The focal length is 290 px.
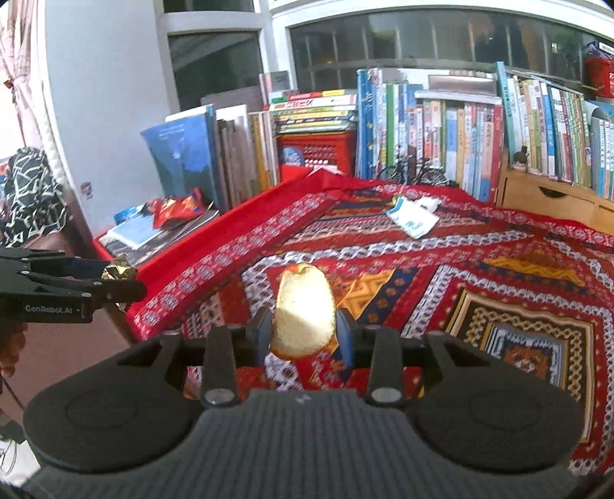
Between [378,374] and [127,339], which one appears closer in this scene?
[378,374]

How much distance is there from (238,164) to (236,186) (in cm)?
5.5

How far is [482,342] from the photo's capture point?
0.900ft

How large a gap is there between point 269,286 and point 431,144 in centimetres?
49.9

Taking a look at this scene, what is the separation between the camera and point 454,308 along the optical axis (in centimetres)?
32.5

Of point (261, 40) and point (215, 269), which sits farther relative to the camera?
point (261, 40)

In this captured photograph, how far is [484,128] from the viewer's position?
507 mm

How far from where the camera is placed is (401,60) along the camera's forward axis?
2.462 ft

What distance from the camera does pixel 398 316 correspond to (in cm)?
33.4

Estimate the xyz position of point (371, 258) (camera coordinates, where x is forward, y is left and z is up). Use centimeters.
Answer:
(44.1, -10.5, -2.0)

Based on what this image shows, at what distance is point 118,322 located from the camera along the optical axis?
634 millimetres

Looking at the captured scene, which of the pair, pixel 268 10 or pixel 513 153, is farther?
pixel 268 10

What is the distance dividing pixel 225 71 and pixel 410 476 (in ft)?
3.257

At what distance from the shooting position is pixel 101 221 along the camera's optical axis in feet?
1.885

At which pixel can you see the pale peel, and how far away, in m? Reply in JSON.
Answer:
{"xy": [303, 314], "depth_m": 0.142}

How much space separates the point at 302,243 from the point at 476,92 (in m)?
0.510

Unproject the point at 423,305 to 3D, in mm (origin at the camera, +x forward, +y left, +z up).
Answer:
(340, -153, -77)

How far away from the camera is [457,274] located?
1.241ft
